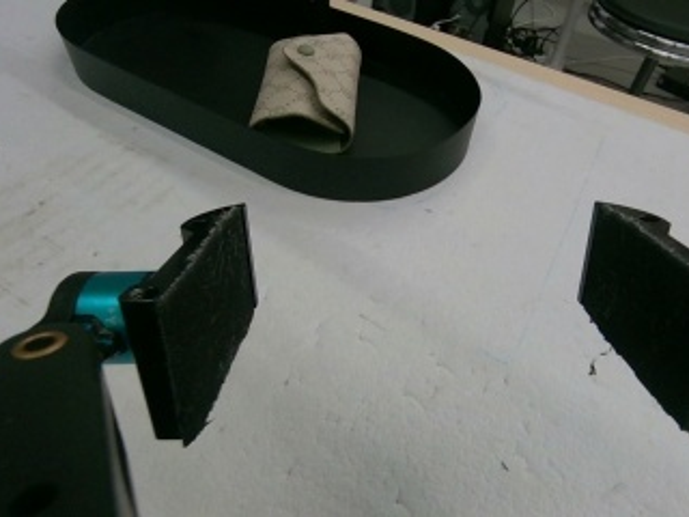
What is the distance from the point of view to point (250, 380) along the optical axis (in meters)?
0.184

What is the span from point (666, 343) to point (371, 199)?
0.183m

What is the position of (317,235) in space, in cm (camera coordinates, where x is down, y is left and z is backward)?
(-1.1, 1.3, -23.6)

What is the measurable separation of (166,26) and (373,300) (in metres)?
0.299

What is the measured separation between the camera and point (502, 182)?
27.1 cm

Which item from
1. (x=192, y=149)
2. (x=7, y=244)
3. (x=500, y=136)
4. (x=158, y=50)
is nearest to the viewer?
(x=7, y=244)

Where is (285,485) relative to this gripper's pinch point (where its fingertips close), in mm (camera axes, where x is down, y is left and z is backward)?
(70, 37, -47)

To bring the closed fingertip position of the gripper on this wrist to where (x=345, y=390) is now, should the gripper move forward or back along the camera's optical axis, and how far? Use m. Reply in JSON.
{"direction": "forward", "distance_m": 0.070}

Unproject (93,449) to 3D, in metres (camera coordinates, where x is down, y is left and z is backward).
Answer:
(0.020, 0.027, -0.052)

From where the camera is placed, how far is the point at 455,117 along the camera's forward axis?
0.304 meters

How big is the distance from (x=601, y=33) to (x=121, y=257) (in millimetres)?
978

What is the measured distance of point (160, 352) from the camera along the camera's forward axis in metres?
0.074

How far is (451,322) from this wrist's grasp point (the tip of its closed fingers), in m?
0.099

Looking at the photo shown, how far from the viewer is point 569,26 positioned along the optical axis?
1.526m

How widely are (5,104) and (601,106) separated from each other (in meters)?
0.400

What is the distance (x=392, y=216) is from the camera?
0.247 metres

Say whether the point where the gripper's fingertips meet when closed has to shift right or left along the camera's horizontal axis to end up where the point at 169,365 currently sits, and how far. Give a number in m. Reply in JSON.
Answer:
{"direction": "left", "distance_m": 0.045}

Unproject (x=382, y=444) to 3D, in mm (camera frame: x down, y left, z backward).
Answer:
(67, -14, -168)

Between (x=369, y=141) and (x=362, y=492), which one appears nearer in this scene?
(x=362, y=492)

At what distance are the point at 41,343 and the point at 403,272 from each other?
16.8cm

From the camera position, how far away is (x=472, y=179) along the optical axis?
10.65 inches

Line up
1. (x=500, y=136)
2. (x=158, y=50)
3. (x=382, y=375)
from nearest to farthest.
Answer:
(x=382, y=375) < (x=500, y=136) < (x=158, y=50)

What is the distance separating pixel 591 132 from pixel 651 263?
26.8 cm

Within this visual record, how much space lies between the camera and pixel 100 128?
288 mm

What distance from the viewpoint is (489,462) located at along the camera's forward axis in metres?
0.164

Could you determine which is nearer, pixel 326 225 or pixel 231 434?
pixel 231 434

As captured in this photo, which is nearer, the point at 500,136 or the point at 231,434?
the point at 231,434
